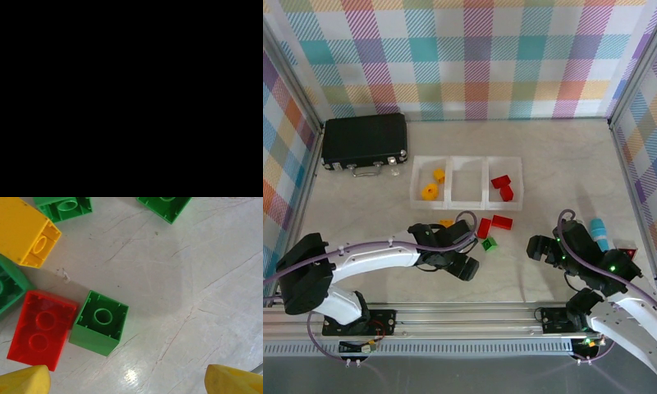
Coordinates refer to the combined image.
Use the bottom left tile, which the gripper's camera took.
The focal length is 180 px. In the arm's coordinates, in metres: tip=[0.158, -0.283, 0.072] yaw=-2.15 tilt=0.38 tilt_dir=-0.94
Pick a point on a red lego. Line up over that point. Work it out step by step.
Red lego: pixel (41, 329)
Spot straight below the gripper: (117, 343)
Gap right in the picture: about -0.052 m
Gap up in the picture: about 0.019 m
Picture right, in the arm's axes = (cos(yaw), sin(yaw)) = (cos(-2.15), sin(-2.15)) = (-0.547, -0.837)
Picture up, in the arm's axes = (-sin(yaw), cos(yaw)) = (0.837, -0.547)
Move = gap right * picture right + gap up * picture up = -0.052 * (-0.547, -0.837) + 0.019 * (0.837, -0.547) = (0.044, 0.033) m
Goal = tip + move = (0.158, -0.283) + (0.044, 0.033) = (0.202, -0.250) m
Length of the move = sqrt(0.044^2 + 0.033^2) = 0.055 m
Already lined up (within 0.02 m)? 0.055 >= 0.02, so no
